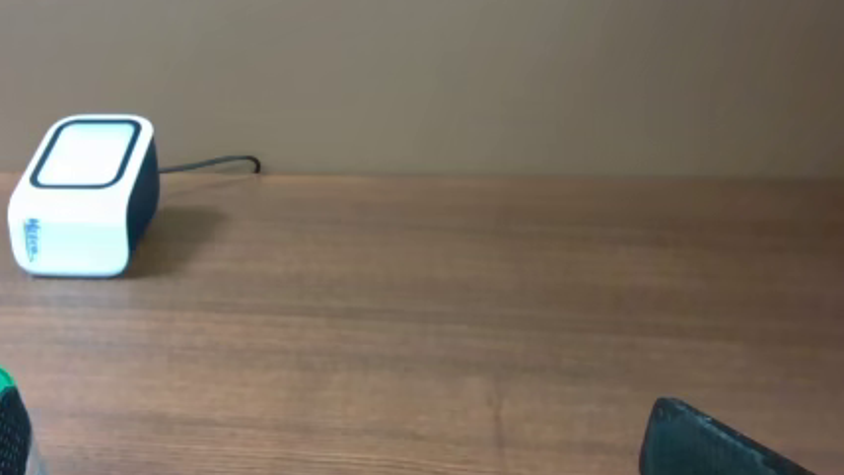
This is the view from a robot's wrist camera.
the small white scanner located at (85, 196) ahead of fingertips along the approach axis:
13.7 in.
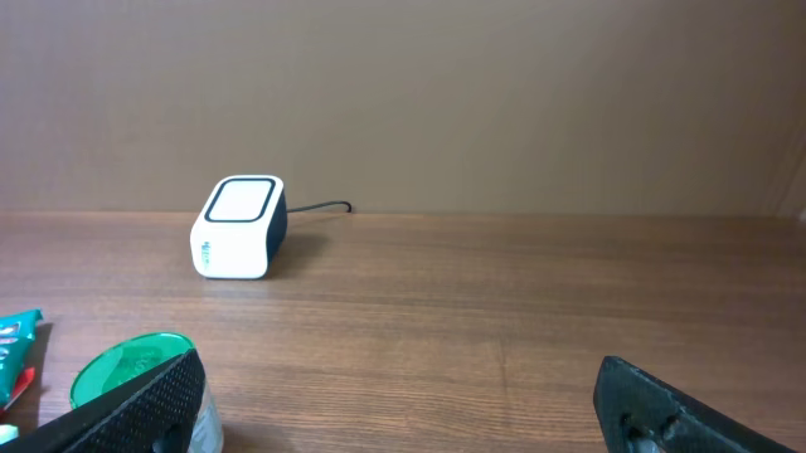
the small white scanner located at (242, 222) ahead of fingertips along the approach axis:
14.1 in.
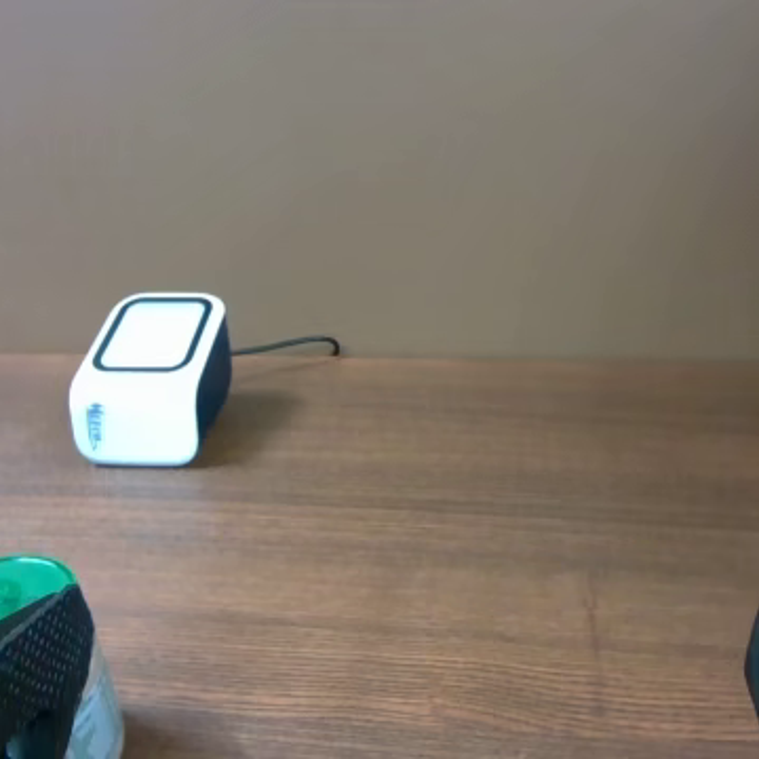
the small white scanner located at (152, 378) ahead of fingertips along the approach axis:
13.8 in.
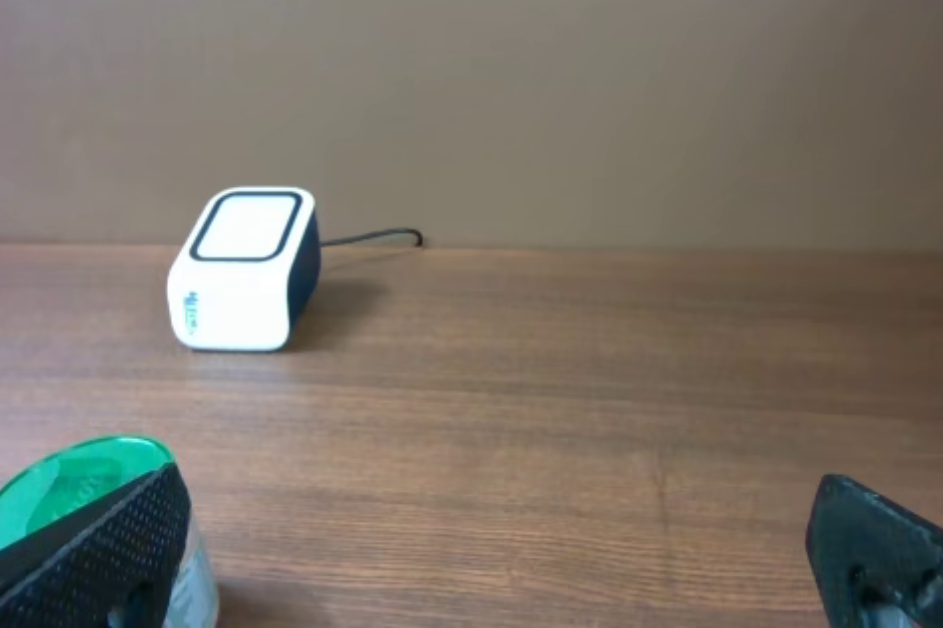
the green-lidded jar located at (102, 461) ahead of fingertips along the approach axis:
4.9 in.
